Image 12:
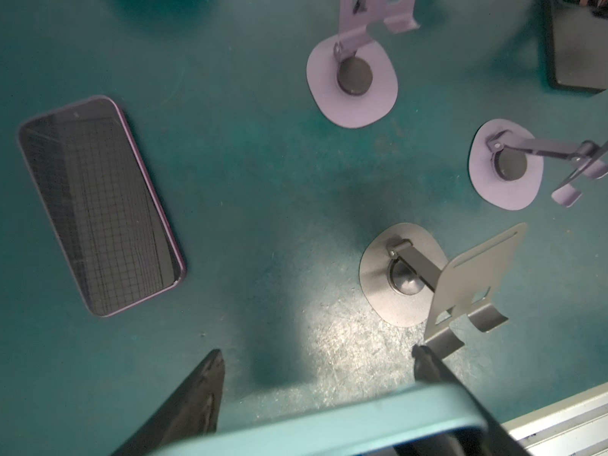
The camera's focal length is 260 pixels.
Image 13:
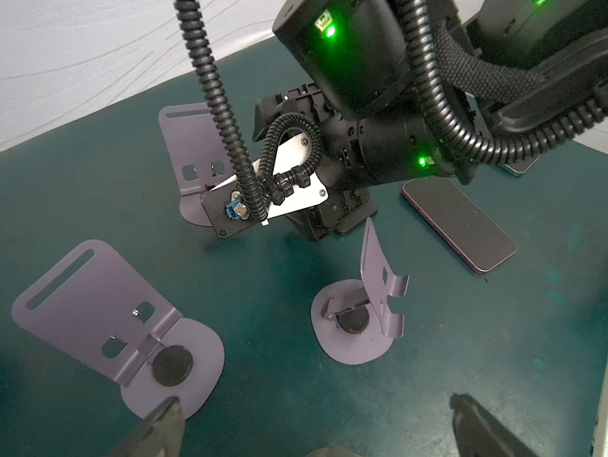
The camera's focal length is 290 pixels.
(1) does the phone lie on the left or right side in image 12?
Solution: left
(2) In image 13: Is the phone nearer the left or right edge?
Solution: right
